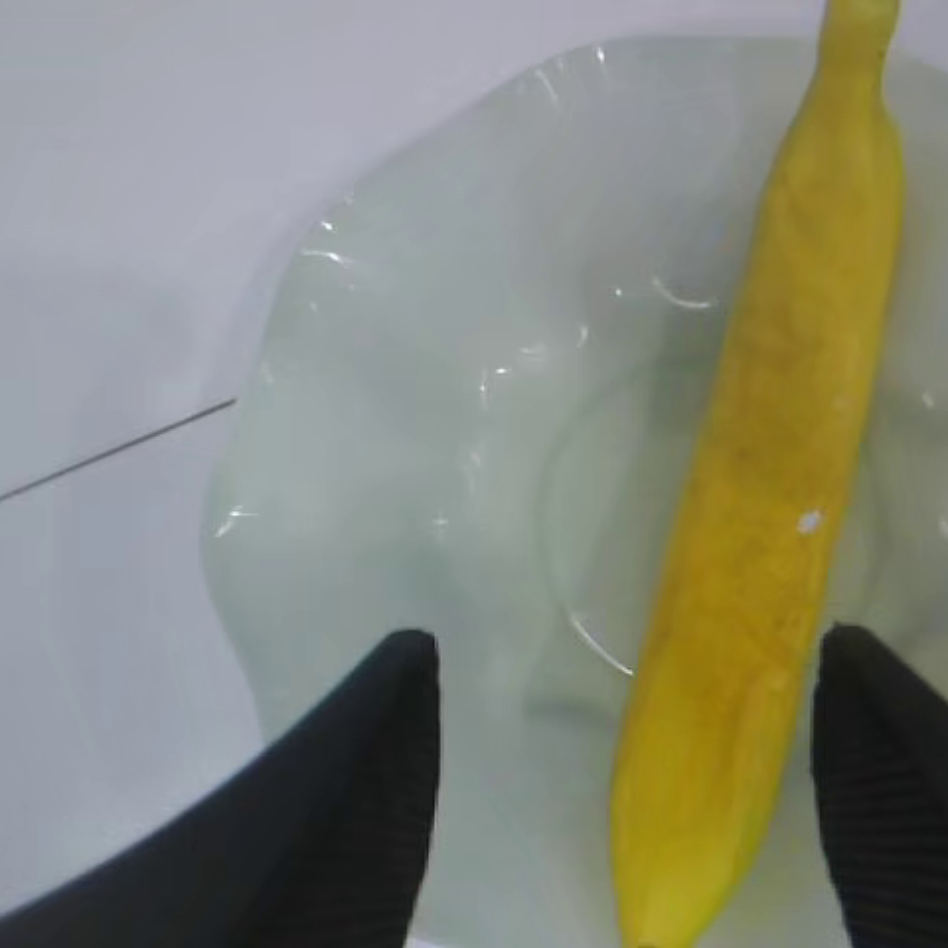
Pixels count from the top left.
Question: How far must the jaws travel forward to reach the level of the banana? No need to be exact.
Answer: 88 millimetres

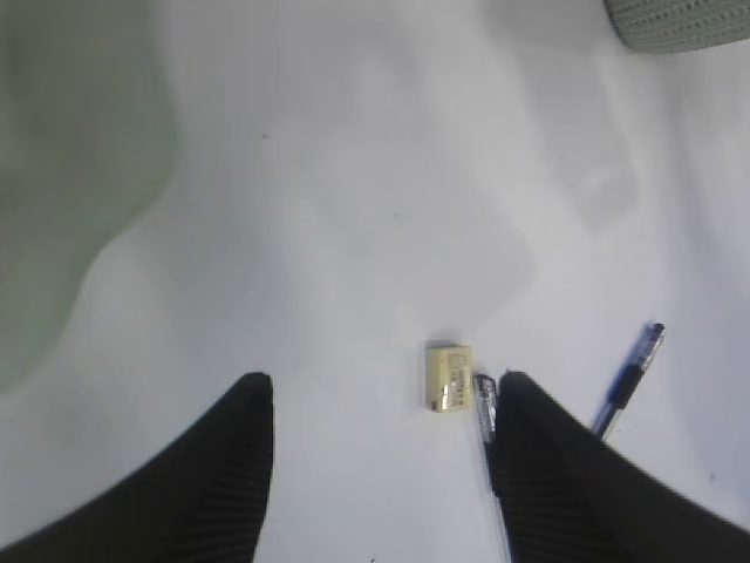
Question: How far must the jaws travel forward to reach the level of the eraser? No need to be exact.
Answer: 155 millimetres

